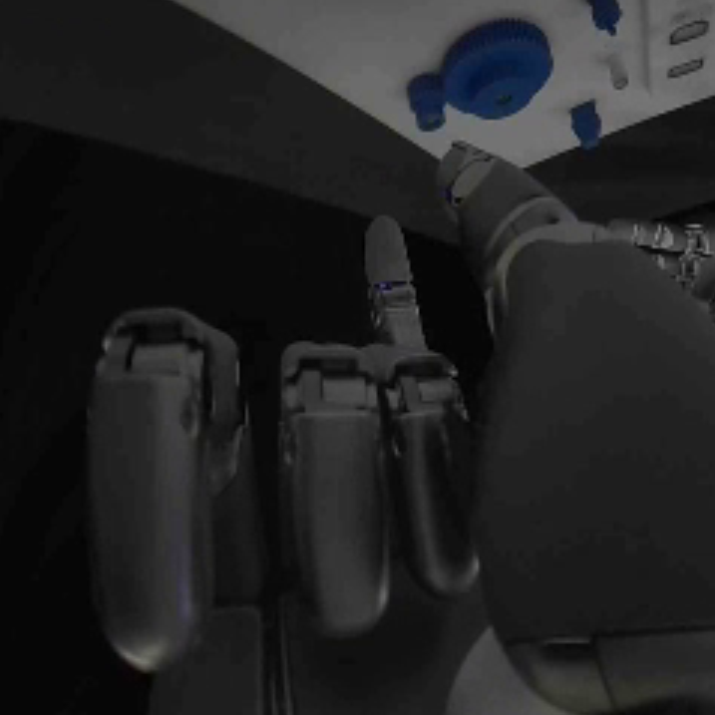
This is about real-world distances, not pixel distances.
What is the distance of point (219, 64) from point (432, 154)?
0.16 meters

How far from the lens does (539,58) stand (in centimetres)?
16.4

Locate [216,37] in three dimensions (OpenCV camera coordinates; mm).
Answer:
(-69, -108, 155)

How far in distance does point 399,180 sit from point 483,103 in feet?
0.45

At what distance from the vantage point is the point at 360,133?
0.801 ft

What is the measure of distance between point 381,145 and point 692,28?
204 mm

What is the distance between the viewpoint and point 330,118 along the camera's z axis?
0.23 metres

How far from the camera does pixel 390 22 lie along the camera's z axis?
0.15m

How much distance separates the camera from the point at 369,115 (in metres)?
0.23

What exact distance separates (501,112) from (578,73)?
0.06 metres

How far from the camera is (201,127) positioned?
215mm

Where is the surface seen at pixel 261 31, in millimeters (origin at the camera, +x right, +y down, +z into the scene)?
(-48, -109, 154)

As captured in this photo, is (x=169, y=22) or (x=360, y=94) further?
(x=360, y=94)

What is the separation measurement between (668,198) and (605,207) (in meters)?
0.11

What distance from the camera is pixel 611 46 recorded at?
163 mm

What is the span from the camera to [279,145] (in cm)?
24.6

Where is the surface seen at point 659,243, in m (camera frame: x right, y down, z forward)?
(0.244, -0.073, 0.260)

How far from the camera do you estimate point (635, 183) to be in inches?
14.99

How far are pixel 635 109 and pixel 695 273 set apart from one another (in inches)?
5.63
